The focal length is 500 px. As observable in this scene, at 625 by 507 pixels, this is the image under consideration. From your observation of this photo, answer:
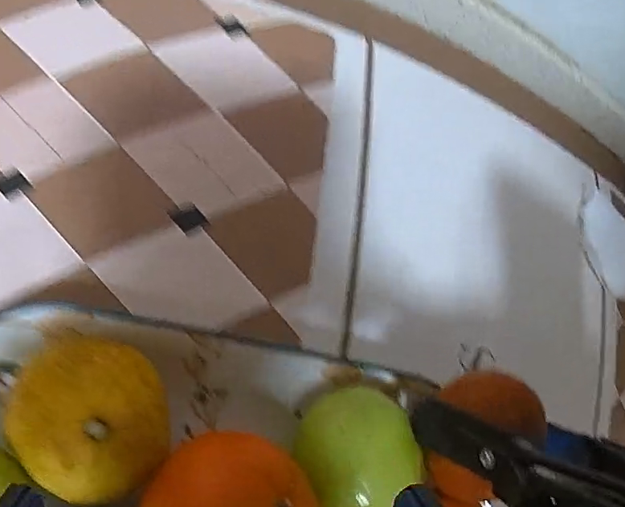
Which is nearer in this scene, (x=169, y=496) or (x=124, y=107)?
(x=169, y=496)

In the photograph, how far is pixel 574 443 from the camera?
188 millimetres

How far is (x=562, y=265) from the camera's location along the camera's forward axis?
32.6 cm

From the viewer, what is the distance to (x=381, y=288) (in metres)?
0.254

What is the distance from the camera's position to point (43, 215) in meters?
0.194

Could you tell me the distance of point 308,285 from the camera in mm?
237

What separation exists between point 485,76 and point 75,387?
336 mm

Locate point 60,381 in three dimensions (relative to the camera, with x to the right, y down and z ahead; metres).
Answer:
(-0.076, 0.037, 0.131)

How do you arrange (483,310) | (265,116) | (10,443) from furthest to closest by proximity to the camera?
(483,310)
(265,116)
(10,443)

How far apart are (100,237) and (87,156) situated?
41 millimetres

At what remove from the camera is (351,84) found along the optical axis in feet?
0.919

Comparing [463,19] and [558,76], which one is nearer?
[463,19]

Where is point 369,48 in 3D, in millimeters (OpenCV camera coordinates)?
(41, -131, 295)

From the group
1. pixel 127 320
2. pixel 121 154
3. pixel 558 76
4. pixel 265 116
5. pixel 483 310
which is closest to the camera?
pixel 127 320

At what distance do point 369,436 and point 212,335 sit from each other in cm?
7.1

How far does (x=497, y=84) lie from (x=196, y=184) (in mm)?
246

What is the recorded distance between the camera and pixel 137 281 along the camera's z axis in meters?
0.204

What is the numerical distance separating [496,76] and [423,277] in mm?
185

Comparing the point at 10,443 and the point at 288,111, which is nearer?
the point at 10,443

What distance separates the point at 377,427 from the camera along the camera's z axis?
0.572 ft

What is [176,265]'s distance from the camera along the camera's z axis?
0.698ft

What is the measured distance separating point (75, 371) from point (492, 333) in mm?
233

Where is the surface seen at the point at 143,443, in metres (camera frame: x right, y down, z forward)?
(-0.051, 0.058, 0.137)
